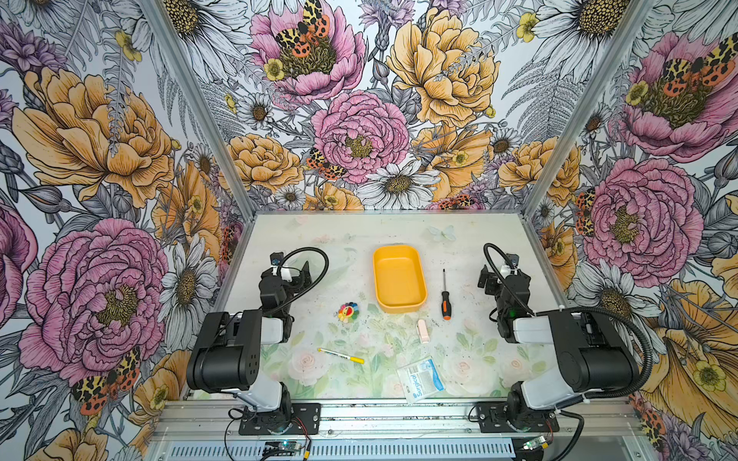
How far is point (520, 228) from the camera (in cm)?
120.3
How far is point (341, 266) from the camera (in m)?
1.081
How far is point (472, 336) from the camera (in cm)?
89.9
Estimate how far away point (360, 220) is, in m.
1.215
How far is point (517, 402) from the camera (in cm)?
67.1
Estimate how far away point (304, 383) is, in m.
0.813
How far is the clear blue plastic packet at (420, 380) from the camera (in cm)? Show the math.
Endpoints: (401, 386), (438, 373)
Real size ~ 11.0 cm
Apparent size = sqrt((438 - 401)**2 + (386 - 373)**2) = 39 px
Focal length ~ 290 px
Depth = focal length * real size / apparent size = 290 * 11.0 / 39 = 81.8 cm
